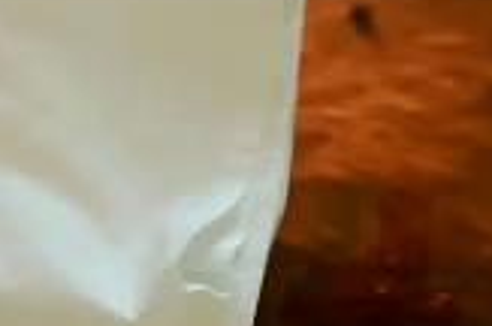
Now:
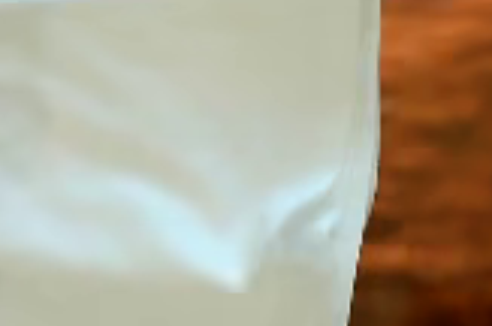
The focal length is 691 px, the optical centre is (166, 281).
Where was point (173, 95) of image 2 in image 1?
[63, 98]
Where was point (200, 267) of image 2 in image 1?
[92, 290]
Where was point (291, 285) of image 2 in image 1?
[189, 313]
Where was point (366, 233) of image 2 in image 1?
[269, 262]
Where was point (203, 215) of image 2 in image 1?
[95, 234]
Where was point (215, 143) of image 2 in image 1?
[109, 155]
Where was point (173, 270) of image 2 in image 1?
[62, 292]
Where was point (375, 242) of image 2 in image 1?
[278, 272]
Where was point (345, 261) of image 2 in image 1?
[246, 290]
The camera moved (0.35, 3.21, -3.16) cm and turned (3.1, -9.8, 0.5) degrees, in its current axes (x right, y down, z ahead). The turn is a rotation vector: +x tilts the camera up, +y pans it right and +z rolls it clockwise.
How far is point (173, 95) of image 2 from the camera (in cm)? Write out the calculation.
Match in image 1: (63, 98)
Lens distortion: small
Corrected for the turn = (63, 98) rotated by (-3.1, 9.8, -0.5) degrees = (181, 140)
Disparity in y = 140 - 95 = 45 px
Pixels from centre = 140 - 281 = -141 px
Depth = (focal length * move down - pixels from centre * move ahead) / disparity = (691 * 3.21 - (-141) * (-3.16)) / 45 = (2218.11 - 445.56) / 45 = 1772.55 / 45 = 39.4 cm
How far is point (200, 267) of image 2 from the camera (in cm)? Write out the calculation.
Match in image 1: (92, 290)
Lens distortion: small
Corrected for the turn = (92, 290) rotated by (-3.1, 9.8, -0.5) degrees = (211, 328)
Disparity in y = 328 - 267 = 61 px
Pixels from centre = 328 - 281 = 47 px
Depth = (focal length * move down - pixels from centre * move ahead) / disparity = (691 * 3.21 - 47 * (-3.16)) / 61 = (2218.11 - (-148.52)) / 61 = 2366.63 / 61 = 38.8 cm
